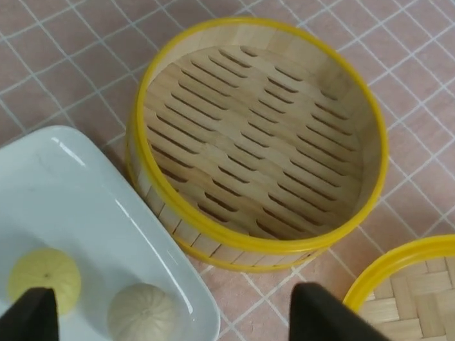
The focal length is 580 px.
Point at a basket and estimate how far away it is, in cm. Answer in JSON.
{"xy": [257, 150], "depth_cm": 53.2}
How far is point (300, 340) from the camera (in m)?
0.11
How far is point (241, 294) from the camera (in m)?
0.50
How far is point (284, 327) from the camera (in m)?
0.49
